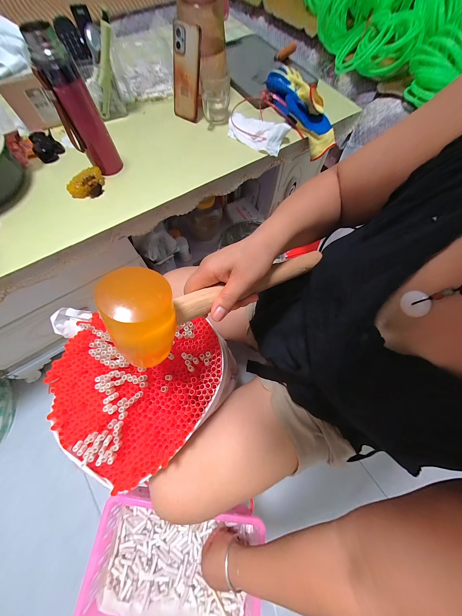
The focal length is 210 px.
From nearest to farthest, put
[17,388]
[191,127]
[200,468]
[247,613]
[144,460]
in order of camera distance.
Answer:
[144,460]
[200,468]
[247,613]
[191,127]
[17,388]

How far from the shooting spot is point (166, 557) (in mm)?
439

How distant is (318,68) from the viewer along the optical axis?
1.058 meters

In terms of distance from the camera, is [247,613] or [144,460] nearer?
[144,460]

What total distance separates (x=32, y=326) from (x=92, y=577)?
1.963 feet

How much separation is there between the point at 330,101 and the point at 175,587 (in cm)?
127.7

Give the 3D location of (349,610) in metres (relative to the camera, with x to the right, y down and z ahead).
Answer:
(0.134, 0.340, 0.231)

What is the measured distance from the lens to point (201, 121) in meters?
0.605

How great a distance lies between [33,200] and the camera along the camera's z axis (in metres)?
0.485

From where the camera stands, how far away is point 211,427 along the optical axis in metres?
0.358

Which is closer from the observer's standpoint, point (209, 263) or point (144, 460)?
point (209, 263)

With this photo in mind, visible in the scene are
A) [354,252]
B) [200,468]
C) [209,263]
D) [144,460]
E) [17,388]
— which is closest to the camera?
[209,263]

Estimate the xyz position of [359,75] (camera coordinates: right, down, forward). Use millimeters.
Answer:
(577, -1045, 925)

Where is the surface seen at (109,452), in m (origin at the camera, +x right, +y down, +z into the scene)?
(-0.171, 0.203, 0.289)

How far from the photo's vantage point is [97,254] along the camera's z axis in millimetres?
502

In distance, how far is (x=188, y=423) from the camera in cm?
31.3

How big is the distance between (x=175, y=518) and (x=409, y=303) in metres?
0.426

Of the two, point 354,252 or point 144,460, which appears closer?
point 354,252

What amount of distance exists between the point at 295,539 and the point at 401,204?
468 mm

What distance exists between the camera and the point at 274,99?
0.623m

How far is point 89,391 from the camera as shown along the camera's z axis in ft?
1.044

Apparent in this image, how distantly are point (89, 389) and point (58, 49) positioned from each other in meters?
0.556

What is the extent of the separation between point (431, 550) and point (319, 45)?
180.2cm
